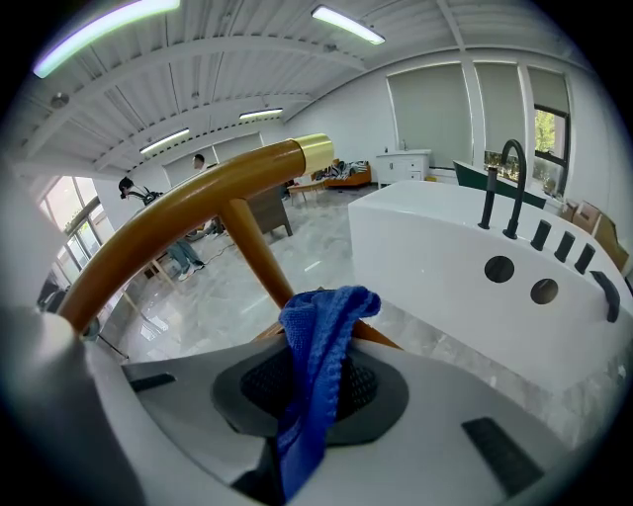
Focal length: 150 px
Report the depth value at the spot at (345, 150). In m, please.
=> 3.337 metres.
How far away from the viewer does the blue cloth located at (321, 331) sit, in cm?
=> 7.5 centimetres.
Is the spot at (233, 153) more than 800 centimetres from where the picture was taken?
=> No.
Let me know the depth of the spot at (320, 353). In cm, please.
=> 6.8 centimetres.
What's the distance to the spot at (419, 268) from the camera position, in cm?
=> 57.4 centimetres.
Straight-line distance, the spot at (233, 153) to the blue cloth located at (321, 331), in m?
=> 5.708 metres.
